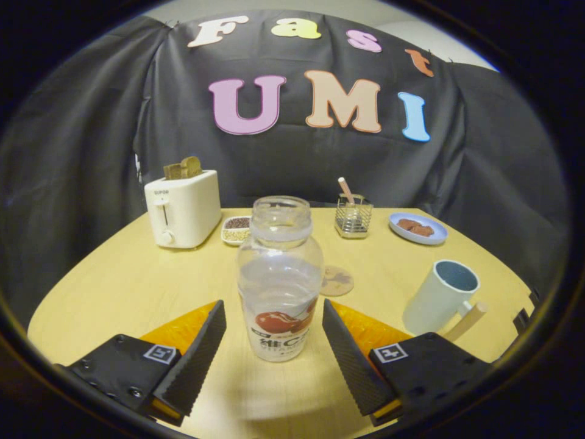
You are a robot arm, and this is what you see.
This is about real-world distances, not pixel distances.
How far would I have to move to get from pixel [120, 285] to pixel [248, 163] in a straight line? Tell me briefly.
Straight line: 64.3 centimetres.
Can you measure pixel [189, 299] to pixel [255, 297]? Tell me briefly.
Straight line: 20.1 centimetres.
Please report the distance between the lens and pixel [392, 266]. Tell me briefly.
Looks like 36.3 centimetres.
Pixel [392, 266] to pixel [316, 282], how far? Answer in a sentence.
The distance is about 30.6 centimetres.
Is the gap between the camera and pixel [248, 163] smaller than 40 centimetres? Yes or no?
no
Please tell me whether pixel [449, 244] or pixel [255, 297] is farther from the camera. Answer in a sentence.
I'd go with pixel [449, 244].
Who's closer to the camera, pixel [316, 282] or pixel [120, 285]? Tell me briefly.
Pixel [316, 282].
